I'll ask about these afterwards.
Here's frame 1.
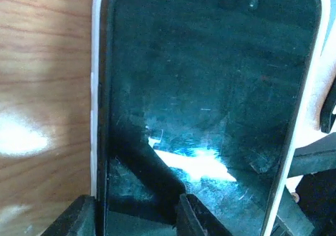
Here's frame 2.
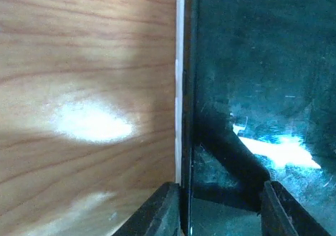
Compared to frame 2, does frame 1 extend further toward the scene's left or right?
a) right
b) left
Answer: a)
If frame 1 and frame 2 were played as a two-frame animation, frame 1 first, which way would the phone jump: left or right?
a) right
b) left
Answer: a)
